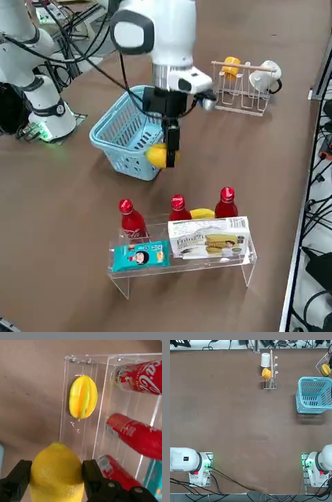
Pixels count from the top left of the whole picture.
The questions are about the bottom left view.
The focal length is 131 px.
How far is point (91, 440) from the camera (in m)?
0.412
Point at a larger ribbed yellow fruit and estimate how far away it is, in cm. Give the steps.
Pixel: (83, 396)
Edge pixels: (81, 418), (85, 375)
Size in pixels = sqrt((85 - 81)^2 + (418 - 375)^2) = 43 px
Real size ≈ 10.2 cm
Distance from the camera = focal length * real size / size in pixels = 131 * 10.2 / 43 = 31.1 cm
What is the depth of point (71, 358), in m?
0.323
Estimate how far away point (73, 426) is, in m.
0.381
